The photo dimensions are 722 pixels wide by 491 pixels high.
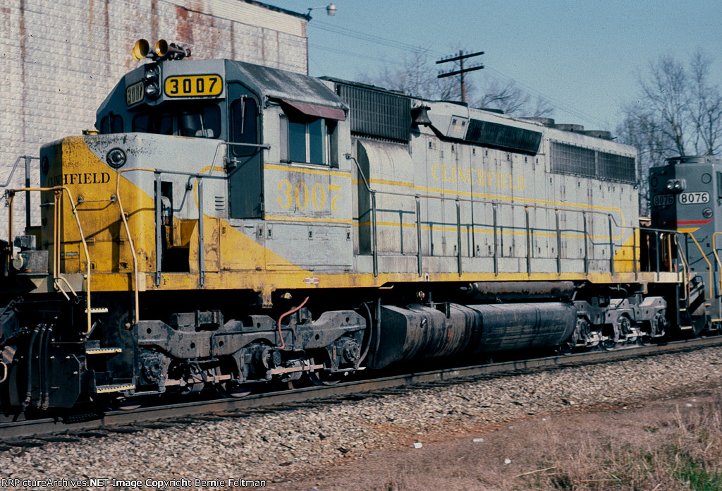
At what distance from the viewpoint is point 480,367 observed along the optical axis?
10641mm

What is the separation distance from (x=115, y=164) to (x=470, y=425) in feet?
14.6

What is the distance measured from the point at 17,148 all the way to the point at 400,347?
12.0 metres

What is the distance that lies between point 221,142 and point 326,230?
1589mm

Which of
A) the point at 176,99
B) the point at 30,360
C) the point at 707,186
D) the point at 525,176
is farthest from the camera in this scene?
the point at 707,186

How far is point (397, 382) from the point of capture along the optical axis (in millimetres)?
9391

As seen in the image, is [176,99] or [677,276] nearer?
[176,99]

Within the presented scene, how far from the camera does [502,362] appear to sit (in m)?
11.0

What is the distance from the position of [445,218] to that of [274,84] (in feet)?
12.0

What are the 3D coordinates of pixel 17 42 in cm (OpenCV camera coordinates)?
(-796, -469, 1681)

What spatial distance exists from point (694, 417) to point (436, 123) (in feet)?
17.9

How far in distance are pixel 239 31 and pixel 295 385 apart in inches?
581

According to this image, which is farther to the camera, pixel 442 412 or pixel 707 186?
pixel 707 186

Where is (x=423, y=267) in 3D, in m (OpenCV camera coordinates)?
(0.83, 0.29, 9.63)

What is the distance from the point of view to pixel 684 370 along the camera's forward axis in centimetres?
1090

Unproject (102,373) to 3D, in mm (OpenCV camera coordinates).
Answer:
(-2373, 1175, 6668)

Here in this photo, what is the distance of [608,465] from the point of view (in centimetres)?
545

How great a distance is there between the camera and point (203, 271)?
7125 mm

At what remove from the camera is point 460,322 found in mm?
10023

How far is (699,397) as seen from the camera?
8.81 metres

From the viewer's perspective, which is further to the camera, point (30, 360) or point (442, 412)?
point (442, 412)

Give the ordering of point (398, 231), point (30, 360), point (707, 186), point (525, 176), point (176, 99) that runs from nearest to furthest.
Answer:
point (30, 360) → point (176, 99) → point (398, 231) → point (525, 176) → point (707, 186)

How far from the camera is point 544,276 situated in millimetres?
11539
